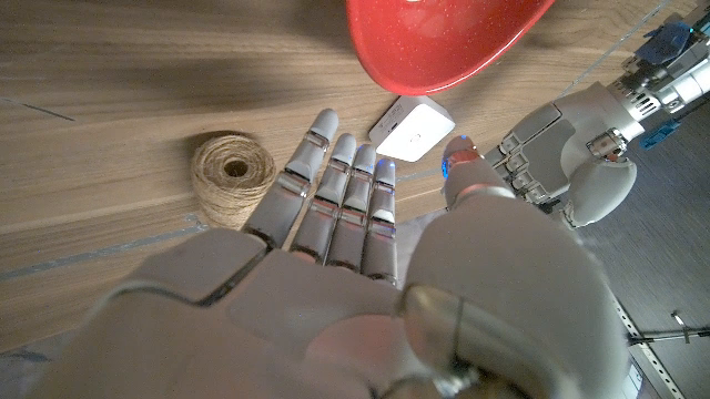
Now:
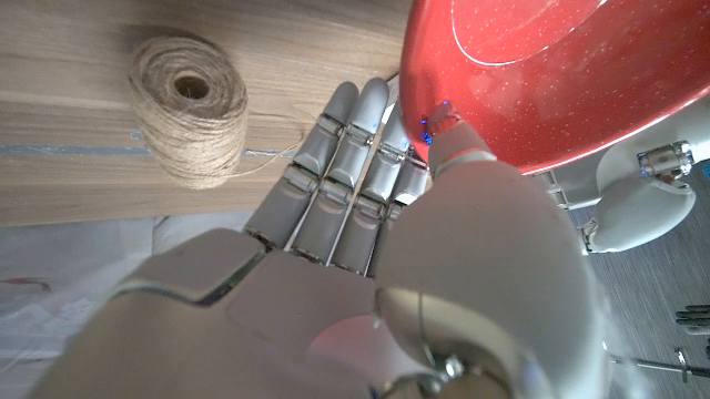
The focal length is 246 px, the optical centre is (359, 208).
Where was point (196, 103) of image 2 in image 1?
[242, 179]
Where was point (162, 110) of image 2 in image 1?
[221, 190]
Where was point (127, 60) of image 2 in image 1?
[188, 162]
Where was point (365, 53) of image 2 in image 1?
[355, 107]
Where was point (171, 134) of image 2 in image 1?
[228, 206]
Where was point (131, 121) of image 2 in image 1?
[186, 207]
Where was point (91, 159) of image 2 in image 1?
[155, 246]
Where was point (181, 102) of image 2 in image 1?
[231, 181]
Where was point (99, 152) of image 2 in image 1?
[161, 239]
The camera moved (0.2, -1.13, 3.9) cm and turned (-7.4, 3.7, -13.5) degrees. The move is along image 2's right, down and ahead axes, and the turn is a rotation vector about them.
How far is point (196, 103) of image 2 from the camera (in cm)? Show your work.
Match in image 1: (242, 179)
Lens distortion: small, but non-square pixels can throw off triangulation
Estimated depth ≈ 15.5 cm
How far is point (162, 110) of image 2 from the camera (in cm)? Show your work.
Match in image 1: (221, 190)
Lens distortion: small, but non-square pixels can throw off triangulation
Estimated depth ≈ 14.3 cm
